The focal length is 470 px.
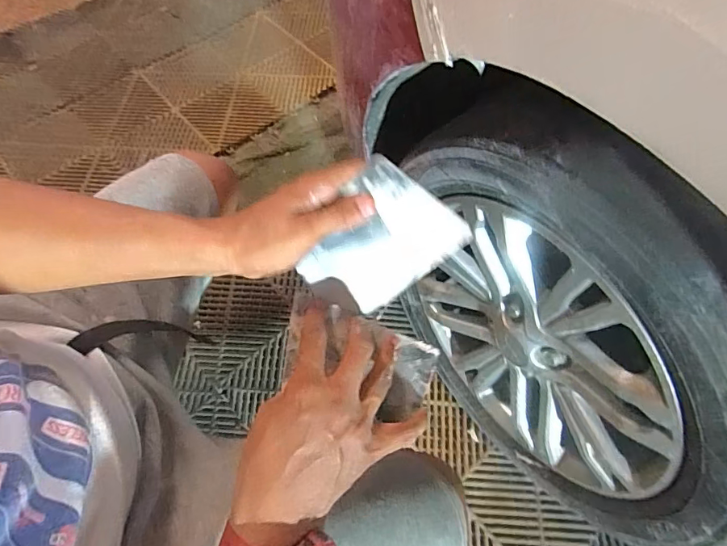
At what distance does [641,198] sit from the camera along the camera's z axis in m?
0.35

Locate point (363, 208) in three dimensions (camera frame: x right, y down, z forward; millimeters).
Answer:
(0, -53, 387)

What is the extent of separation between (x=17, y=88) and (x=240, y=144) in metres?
0.64

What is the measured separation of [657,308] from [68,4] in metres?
1.76

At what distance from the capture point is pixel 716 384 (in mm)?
351

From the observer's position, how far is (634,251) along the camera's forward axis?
357mm

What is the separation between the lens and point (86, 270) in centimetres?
37.2

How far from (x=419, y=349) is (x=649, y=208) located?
21.8 centimetres

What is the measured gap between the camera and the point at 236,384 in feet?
2.76

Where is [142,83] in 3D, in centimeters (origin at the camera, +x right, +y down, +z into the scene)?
(-58.1, -49.7, 123.3)

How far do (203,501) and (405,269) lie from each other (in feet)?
0.94

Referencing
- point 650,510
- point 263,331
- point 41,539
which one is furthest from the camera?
point 263,331

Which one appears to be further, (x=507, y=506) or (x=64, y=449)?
(x=507, y=506)

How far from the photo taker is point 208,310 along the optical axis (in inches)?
35.21

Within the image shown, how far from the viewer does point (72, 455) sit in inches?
13.76

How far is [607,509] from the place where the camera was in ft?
1.87

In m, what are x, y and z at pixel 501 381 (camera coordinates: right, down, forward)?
(0.212, 0.167, 0.720)

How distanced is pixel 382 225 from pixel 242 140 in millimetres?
856

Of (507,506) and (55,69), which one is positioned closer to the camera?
(507,506)

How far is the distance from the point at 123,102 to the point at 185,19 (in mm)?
379

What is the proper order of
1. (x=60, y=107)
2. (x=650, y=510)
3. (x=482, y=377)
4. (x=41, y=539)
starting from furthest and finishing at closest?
(x=60, y=107) → (x=482, y=377) → (x=650, y=510) → (x=41, y=539)

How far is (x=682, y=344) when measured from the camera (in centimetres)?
35.7

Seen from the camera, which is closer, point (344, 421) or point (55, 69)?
point (344, 421)
